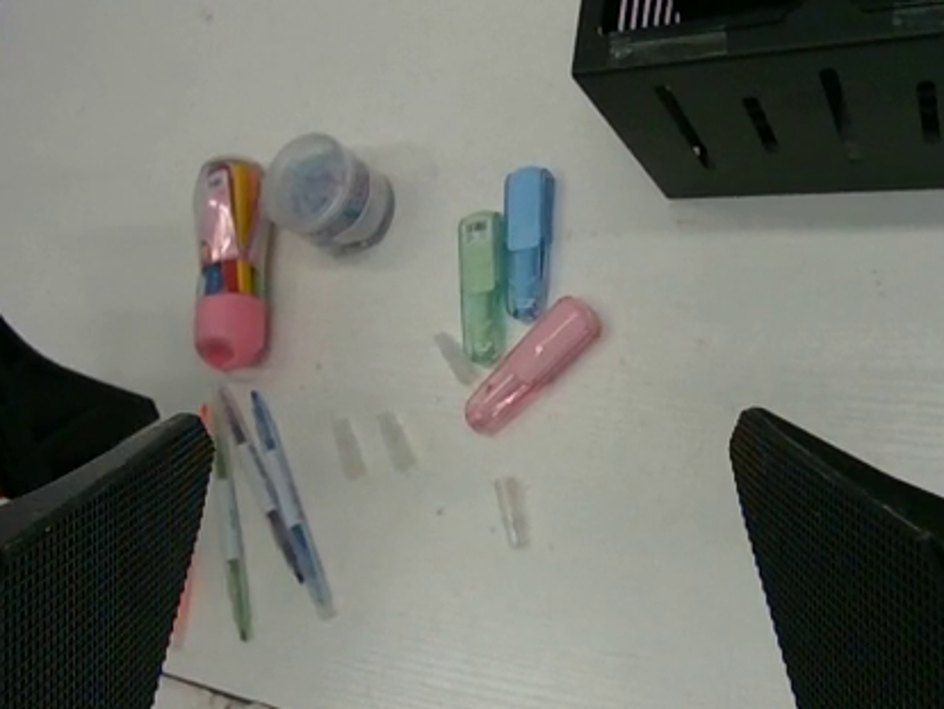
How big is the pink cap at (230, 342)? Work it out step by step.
Real size: about 4.4 cm
Endpoints: (230, 295), (230, 368)
Size in pixels = 368 - 295 = 73 px
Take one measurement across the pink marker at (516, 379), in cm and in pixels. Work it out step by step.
Real size: about 8.6 cm
Endpoints: (471, 425), (589, 308)
Size in pixels = sqrt((589 - 471)^2 + (425 - 308)^2) = 166 px
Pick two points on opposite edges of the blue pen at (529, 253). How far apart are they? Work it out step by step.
Real size: about 8.4 cm
Endpoints: (529, 167), (529, 320)
Size in pixels = 320 - 167 = 153 px
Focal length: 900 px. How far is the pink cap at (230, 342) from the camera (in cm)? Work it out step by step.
Depth = focal length * real size / size in pixels = 900 * 4.4 / 73 = 54.2 cm
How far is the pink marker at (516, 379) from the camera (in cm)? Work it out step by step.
Depth = focal length * real size / size in pixels = 900 * 8.6 / 166 = 46.6 cm
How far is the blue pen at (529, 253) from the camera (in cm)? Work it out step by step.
Depth = focal length * real size / size in pixels = 900 * 8.4 / 153 = 49.4 cm
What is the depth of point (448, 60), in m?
0.56
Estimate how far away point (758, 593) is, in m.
0.38
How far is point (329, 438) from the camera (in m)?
0.52
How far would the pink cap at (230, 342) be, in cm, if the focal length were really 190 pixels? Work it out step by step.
Depth = focal length * real size / size in pixels = 190 * 4.4 / 73 = 11.5 cm
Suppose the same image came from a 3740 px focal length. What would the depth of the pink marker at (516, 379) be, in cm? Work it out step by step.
Depth = focal length * real size / size in pixels = 3740 * 8.6 / 166 = 193.8 cm
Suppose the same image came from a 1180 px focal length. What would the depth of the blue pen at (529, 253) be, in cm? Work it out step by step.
Depth = focal length * real size / size in pixels = 1180 * 8.4 / 153 = 64.8 cm
